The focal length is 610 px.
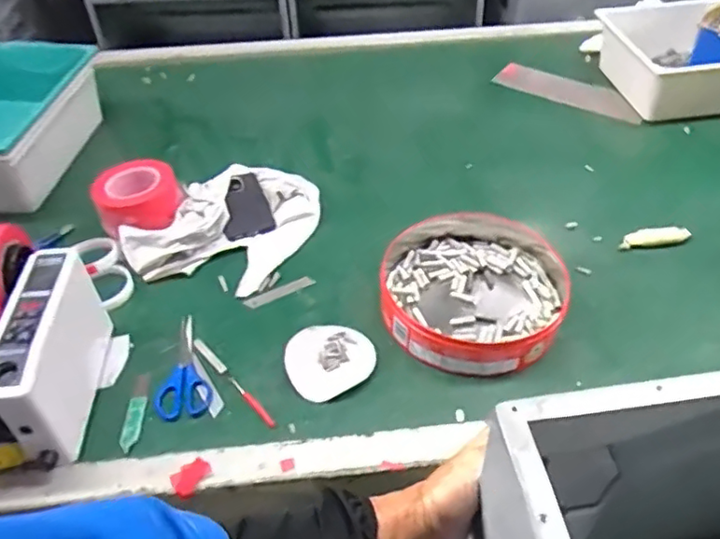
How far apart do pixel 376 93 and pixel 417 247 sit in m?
0.664

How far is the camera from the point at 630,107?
3.825 feet

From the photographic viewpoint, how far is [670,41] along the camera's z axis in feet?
4.102

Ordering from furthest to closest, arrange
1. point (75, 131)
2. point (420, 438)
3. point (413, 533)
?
point (75, 131), point (420, 438), point (413, 533)

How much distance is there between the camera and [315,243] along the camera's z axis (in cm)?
98.1

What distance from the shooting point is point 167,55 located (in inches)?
59.26

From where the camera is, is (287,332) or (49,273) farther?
(287,332)

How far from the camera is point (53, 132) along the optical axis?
1.139 meters

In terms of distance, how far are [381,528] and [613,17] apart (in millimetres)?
1149

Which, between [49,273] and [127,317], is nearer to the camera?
[49,273]

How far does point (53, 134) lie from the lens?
1145 mm

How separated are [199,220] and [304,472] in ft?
1.564

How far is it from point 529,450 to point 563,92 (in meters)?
1.028

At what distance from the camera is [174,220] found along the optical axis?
975 mm

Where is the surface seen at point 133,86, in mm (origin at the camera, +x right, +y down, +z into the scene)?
(-502, -407, 1371)

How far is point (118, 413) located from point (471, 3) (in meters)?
1.283

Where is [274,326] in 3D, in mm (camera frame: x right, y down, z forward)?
(-120, 81, 862)

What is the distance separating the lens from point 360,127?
59.38 inches

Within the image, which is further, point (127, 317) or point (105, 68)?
point (105, 68)

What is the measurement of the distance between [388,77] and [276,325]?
0.818 meters

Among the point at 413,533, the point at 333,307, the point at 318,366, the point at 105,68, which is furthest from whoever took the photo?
the point at 105,68

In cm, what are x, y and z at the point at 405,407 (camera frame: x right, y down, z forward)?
(5.8, 17.4, 76.5)

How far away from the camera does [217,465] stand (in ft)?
2.293
